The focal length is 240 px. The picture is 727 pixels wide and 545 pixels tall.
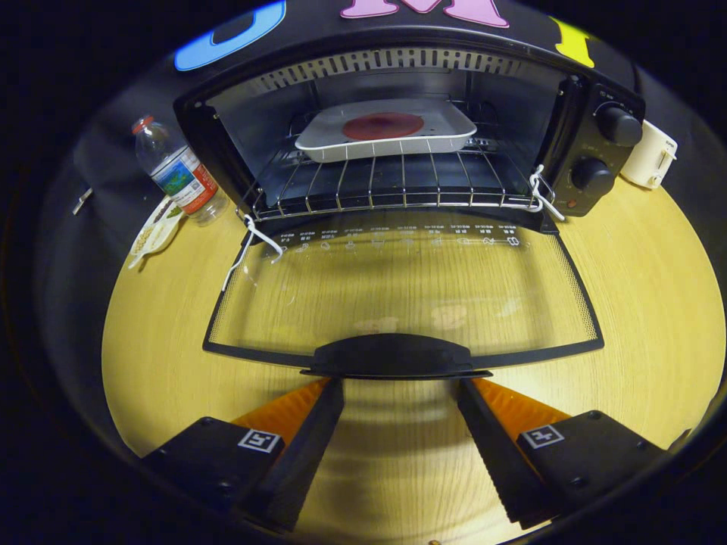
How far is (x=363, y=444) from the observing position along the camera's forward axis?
0.400 feet

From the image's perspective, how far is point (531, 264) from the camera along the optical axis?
0.17 m

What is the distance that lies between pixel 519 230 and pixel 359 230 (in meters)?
0.14

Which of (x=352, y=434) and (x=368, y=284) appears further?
(x=368, y=284)

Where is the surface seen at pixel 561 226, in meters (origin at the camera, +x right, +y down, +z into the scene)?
(0.197, -0.056, 0.182)

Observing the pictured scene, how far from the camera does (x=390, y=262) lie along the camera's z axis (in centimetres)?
18.2

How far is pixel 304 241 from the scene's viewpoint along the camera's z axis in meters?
0.20

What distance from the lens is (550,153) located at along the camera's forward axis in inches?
4.54

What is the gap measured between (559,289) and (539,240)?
5.6 cm

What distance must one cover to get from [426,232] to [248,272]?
156 mm

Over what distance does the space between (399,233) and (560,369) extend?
182mm

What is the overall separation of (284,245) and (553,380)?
9.91 inches

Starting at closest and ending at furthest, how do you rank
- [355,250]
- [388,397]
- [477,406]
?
[477,406], [388,397], [355,250]

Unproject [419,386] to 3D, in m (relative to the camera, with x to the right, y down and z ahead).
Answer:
(0.034, 0.085, 0.139)

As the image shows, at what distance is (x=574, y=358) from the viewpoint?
125mm

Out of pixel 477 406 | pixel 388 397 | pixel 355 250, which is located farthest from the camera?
pixel 355 250

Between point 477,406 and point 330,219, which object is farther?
point 330,219

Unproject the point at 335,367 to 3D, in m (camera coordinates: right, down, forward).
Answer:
(-0.018, 0.060, 0.127)

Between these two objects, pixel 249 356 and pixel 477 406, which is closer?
pixel 477 406

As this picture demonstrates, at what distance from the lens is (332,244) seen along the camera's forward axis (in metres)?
0.20

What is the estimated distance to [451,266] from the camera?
6.86 inches

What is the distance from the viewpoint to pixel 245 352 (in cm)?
15.9

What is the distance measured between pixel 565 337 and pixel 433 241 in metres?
0.14
